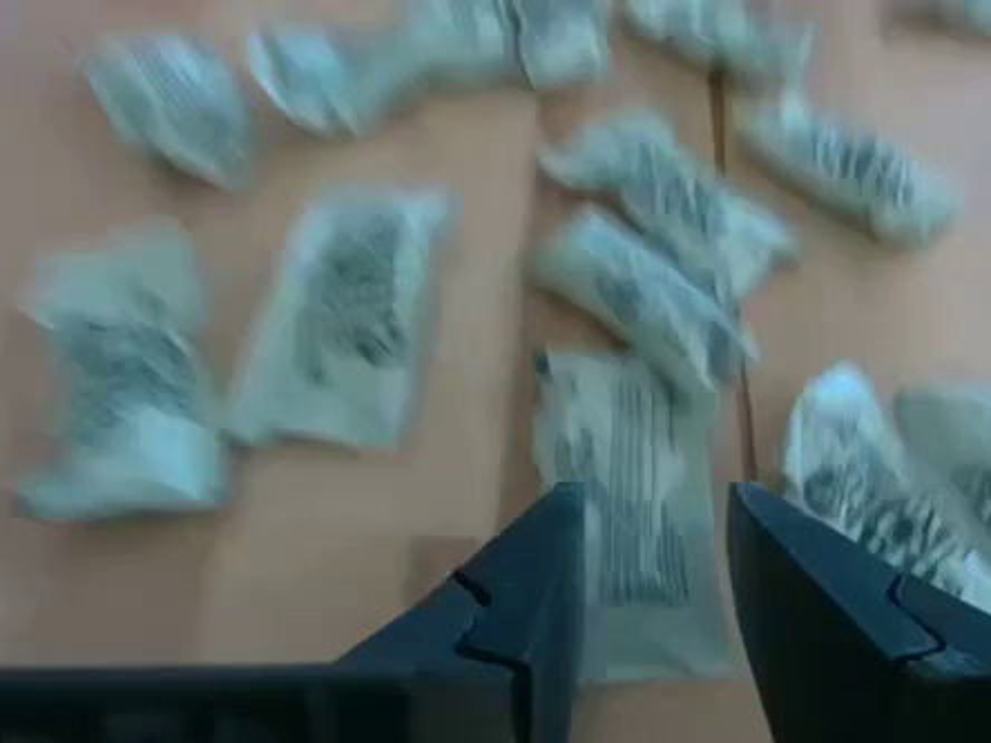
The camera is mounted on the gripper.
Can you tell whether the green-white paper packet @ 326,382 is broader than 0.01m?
Yes.
